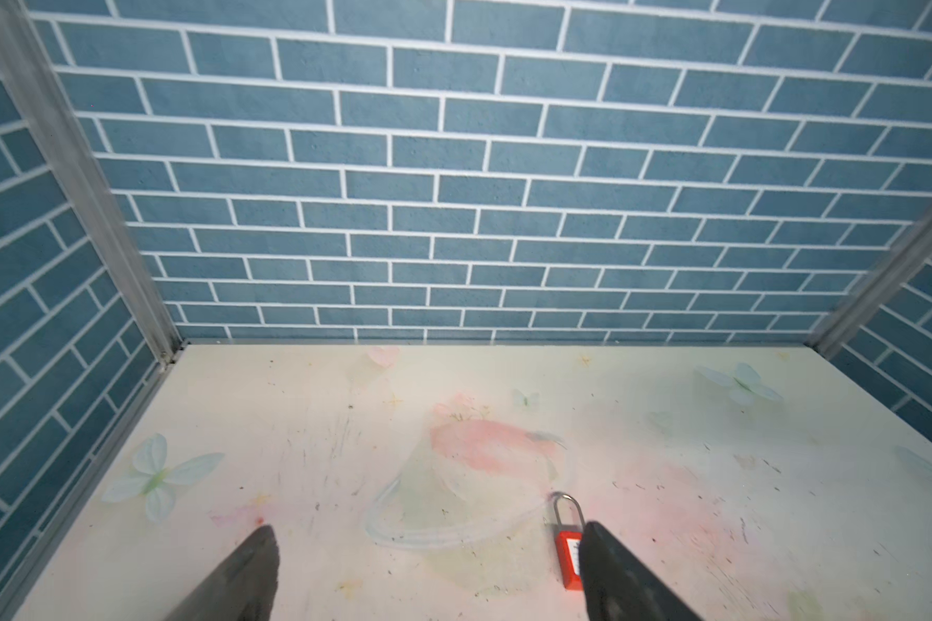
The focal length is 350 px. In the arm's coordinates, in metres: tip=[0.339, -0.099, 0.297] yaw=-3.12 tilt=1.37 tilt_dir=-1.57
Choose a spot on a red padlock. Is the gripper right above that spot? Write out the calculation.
Red padlock: at (565, 537)
Going straight down, the gripper lands: below the picture
Offset right in the picture ~ 0.175 m
Offset up in the picture ~ 0.120 m
Picture right, in the arm's axes = (cos(yaw), sin(yaw)) = (cos(-3.12), sin(-3.12)) = (-1.000, -0.022)
Picture up, in the arm's axes = (-sin(yaw), cos(yaw)) = (0.022, -1.000)
Move = offset right * picture right + offset up * picture up = 0.175 * (-1.000, -0.022) + 0.120 * (0.022, -1.000) = (-0.172, -0.124) m
Target = tip + move = (0.339, -0.099) + (-0.172, -0.124) = (0.167, -0.223) m
Length of the move = sqrt((-0.172)**2 + (-0.124)**2) = 0.212 m
Lined up (within 0.02 m)? 0.212 >= 0.02, so no
